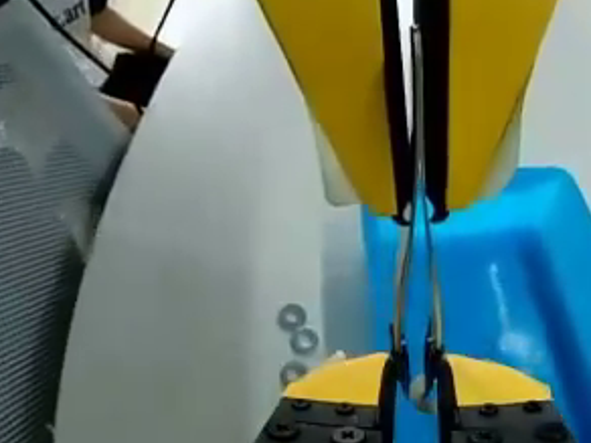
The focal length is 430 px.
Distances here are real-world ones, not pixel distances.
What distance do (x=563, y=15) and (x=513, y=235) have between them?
410mm

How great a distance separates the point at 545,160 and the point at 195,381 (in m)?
0.284

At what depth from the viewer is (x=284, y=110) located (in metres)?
0.348

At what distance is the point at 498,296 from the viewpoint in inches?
8.61

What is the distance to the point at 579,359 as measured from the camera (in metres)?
0.181

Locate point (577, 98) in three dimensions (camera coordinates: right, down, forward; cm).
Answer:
(25.9, -11.3, 32.3)

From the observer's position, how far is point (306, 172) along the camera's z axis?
30.0cm

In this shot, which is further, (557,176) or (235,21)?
(235,21)

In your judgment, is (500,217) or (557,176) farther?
(500,217)

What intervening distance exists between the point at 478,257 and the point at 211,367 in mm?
165

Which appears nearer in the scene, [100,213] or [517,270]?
[517,270]

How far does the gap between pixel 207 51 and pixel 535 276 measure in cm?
37.7

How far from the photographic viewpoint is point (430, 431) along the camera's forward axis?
17.8cm

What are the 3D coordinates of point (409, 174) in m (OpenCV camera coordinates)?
(0.017, -0.007, 0.061)

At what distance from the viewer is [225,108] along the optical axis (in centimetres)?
35.8

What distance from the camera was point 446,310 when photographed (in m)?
0.219

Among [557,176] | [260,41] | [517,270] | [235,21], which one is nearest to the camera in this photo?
[557,176]

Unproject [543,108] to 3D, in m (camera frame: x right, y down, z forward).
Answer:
(0.214, -0.098, 0.319)

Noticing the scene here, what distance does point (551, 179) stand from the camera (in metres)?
0.208

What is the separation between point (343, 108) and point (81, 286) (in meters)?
0.261

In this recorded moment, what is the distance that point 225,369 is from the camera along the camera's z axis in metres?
0.218

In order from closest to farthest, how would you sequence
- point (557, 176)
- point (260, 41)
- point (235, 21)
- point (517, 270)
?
point (557, 176) < point (517, 270) < point (260, 41) < point (235, 21)

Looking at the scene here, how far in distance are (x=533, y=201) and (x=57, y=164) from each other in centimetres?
32.9
